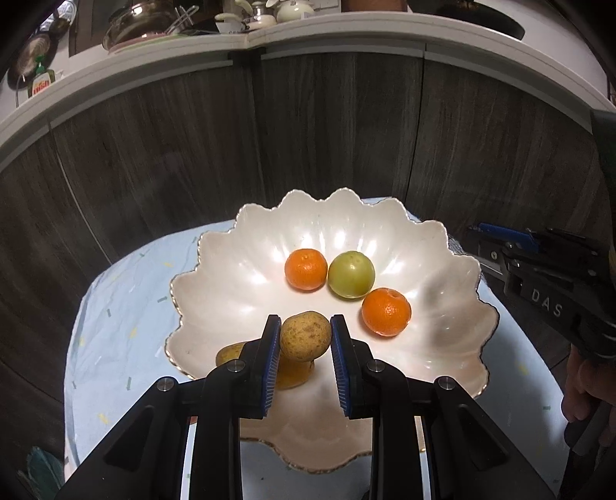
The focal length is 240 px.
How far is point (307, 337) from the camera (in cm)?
10.4
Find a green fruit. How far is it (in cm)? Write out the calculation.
Location: (351, 269)
Opposite edges: (351, 250), (351, 298)
Apparent span = 298 - 250 = 48 px
Actual span ≈ 4.6 cm
Distance = focal length × actual span / apparent span = 240 × 4.6 / 48 = 23.0 cm
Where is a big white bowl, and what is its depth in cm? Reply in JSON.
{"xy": [223, 301], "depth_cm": 22.5}
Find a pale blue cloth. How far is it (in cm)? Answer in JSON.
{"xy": [127, 316], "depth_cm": 23.1}
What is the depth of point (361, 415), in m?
0.063
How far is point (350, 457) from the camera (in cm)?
9.9
